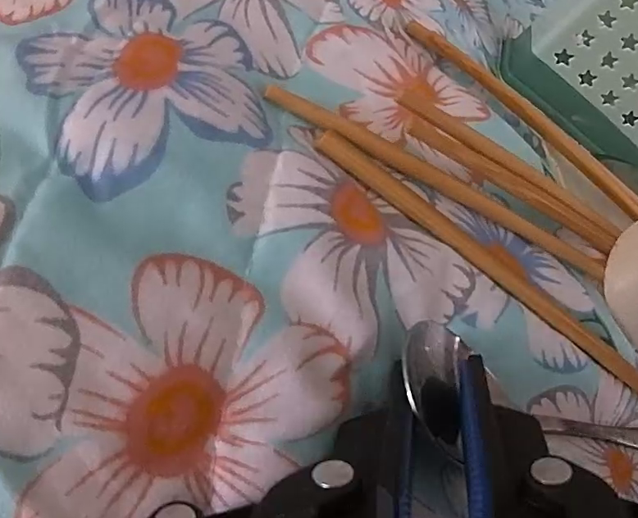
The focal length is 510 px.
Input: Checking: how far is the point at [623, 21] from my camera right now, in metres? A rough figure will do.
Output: 0.20m
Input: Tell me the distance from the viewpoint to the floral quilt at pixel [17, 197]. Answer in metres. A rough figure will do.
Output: 0.09m
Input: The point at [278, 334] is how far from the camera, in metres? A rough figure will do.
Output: 0.11m
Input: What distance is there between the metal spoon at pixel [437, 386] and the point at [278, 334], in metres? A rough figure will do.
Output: 0.04m
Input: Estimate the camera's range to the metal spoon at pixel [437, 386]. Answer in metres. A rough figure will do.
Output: 0.11m
